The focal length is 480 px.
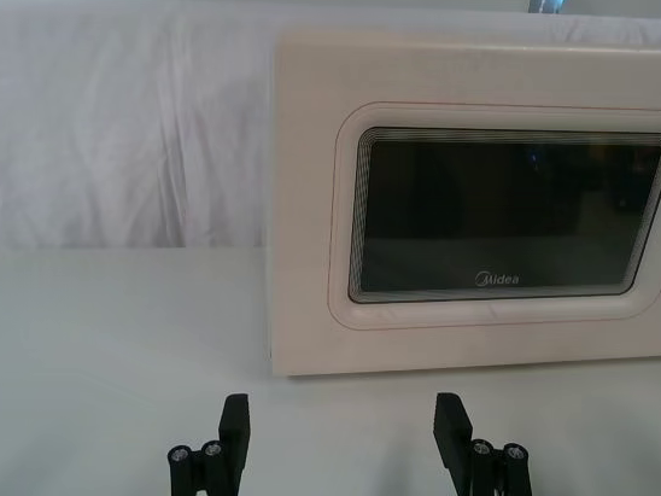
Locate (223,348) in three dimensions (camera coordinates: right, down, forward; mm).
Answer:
(-94, 88, 417)

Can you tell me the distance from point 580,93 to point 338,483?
288mm

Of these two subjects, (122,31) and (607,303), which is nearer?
(607,303)

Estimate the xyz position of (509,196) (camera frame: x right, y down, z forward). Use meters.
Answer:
(0.124, -0.036, 0.336)

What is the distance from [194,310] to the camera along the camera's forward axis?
0.474m

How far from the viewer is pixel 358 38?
0.896 feet

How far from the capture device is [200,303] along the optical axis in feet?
1.607

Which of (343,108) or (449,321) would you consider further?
(449,321)

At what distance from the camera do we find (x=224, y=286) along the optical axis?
52.7 centimetres

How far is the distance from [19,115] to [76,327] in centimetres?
33.8

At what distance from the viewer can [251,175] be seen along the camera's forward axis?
0.664 metres

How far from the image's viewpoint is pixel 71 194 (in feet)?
2.109

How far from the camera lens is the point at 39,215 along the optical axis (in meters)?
0.646

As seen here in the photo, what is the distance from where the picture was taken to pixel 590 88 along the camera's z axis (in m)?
0.309

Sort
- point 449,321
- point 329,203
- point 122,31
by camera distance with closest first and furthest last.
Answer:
point 329,203 → point 449,321 → point 122,31

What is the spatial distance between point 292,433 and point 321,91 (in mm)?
224

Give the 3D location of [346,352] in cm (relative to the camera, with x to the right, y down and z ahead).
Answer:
(1.2, 7.8, 35.5)

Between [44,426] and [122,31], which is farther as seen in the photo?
[122,31]

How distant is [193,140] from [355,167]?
1.326 ft

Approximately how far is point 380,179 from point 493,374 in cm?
19.5

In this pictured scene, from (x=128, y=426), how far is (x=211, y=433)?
5.9 centimetres

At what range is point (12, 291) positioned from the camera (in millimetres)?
491

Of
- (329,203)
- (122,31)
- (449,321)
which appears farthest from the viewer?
(122,31)
